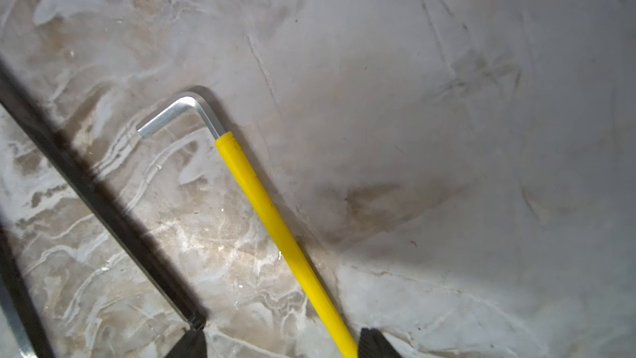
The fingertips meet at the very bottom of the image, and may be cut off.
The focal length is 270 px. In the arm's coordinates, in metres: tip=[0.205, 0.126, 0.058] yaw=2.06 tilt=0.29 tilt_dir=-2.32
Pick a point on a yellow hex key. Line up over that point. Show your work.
Yellow hex key: pixel (279, 232)
Spot straight below the gripper: (293, 277)
Gap right in the picture ≈ -0.007 m
Gap up in the picture ≈ 0.022 m
Picture right, in the arm's axes = (cos(yaw), sin(yaw)) = (cos(2.06), sin(2.06)) = (-0.470, 0.883)
Picture up, in the arm's axes = (-sin(yaw), cos(yaw)) = (-0.883, -0.470)
Move = gap right × picture right + gap up × picture up = -0.007 × (-0.470, 0.883) + 0.022 × (-0.883, -0.470) = (-0.016, -0.017) m
Goal = tip + move = (0.205, 0.126) + (-0.016, -0.017) = (0.189, 0.109) m
Distance to move = √((-0.016)² + (-0.017)²) = 0.023 m
Lined up before the move (within 0.02 m)? 0.023 ≥ 0.02, so no
